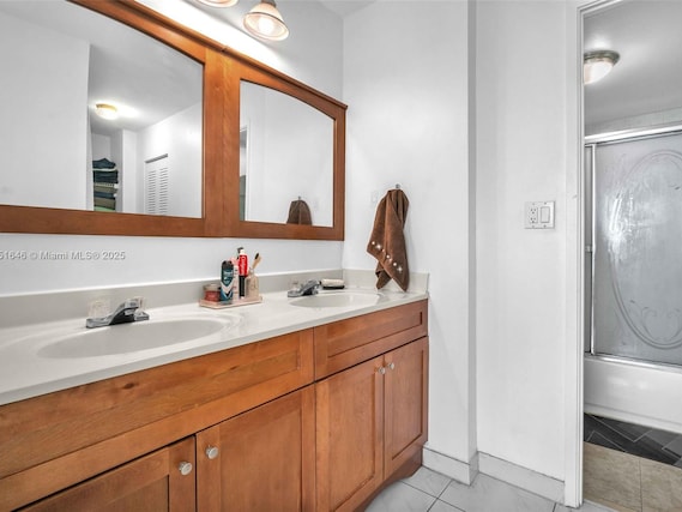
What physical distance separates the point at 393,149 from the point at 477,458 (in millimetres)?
1590

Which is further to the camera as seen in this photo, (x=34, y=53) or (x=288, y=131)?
(x=288, y=131)

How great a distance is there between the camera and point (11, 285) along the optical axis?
1075 mm

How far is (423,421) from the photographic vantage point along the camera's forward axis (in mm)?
1725

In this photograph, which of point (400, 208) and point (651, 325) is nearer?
point (400, 208)

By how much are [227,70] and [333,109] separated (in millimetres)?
663

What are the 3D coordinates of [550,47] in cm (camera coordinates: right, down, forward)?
(91, -90, 151)

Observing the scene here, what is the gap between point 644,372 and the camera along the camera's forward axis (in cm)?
209

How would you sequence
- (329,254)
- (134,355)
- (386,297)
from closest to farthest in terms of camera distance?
(134,355) < (386,297) < (329,254)

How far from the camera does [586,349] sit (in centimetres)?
250

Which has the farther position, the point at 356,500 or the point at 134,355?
the point at 356,500

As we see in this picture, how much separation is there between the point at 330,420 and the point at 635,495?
55.6 inches

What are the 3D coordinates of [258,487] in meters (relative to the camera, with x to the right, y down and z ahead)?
(-0.23, 0.64, 1.00)

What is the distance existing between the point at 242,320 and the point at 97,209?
619mm

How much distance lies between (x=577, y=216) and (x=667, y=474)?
1.31m

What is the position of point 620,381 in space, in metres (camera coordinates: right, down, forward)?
(1.74, 0.78, 2.17)

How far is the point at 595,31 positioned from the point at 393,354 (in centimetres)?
210

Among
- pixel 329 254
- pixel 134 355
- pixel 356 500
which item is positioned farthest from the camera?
pixel 329 254

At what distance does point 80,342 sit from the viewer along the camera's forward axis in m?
1.02

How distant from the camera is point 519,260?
5.26 feet

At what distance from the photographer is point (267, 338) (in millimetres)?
1021

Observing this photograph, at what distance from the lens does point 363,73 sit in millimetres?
2008

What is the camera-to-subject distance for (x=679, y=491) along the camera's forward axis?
1.51 m
